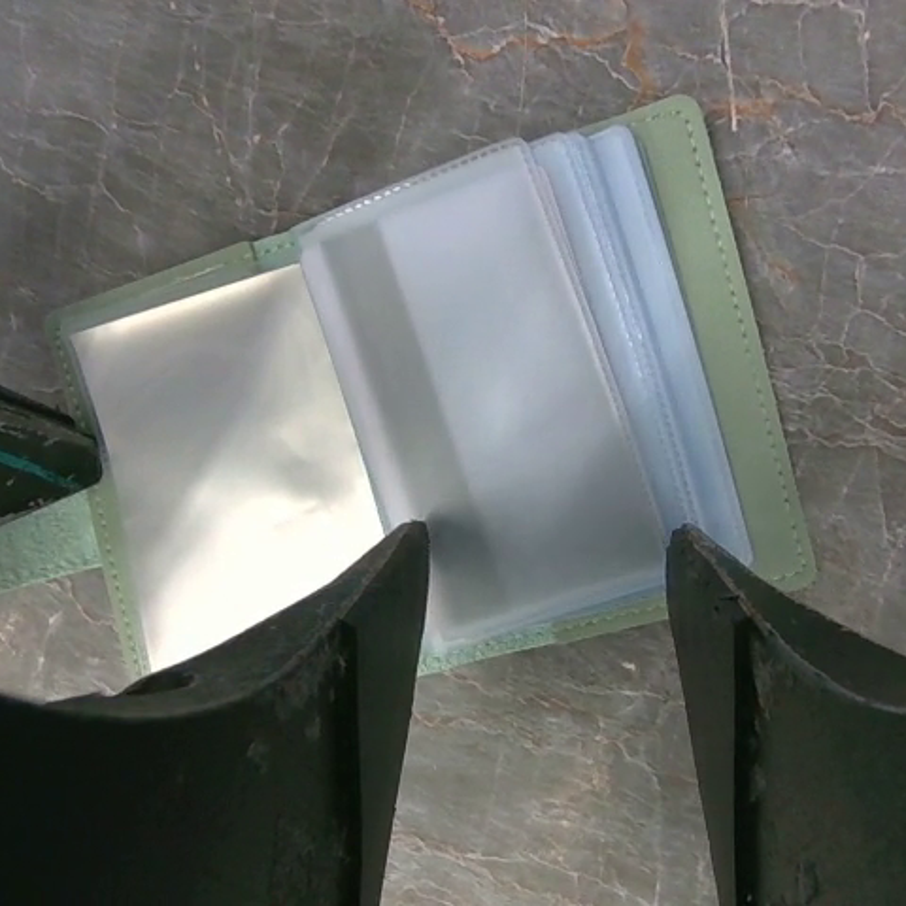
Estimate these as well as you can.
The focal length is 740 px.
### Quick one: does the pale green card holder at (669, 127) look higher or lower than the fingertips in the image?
higher

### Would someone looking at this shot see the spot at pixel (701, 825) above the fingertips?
no

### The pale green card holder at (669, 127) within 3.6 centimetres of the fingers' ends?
no

